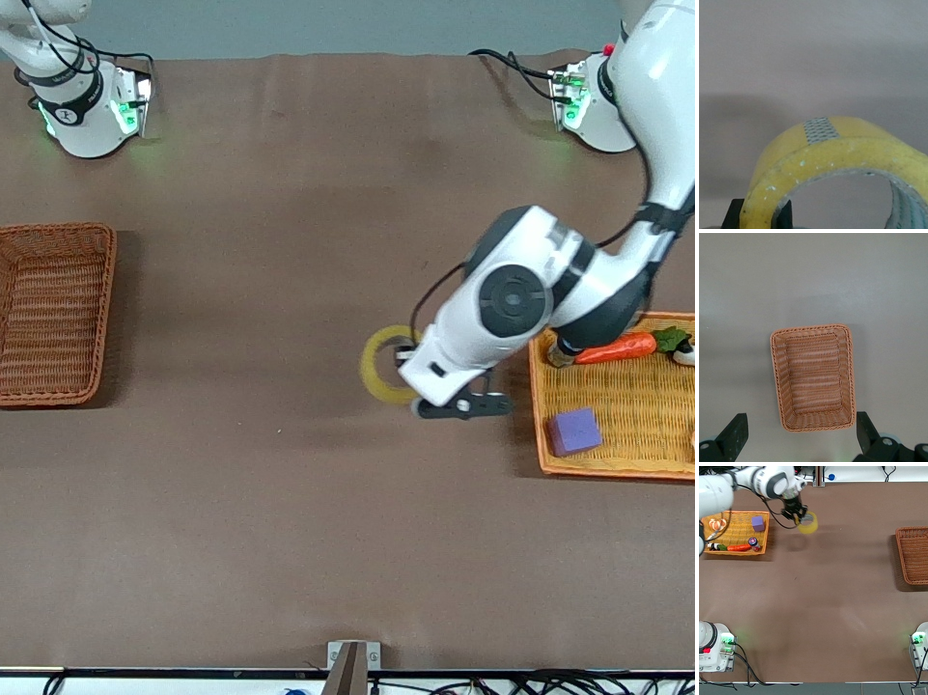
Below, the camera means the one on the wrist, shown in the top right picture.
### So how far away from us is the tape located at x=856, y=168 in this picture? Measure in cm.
About 13.3 cm

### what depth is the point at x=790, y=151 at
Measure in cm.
About 13.1 cm

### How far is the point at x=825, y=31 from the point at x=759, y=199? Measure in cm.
About 19.1 cm

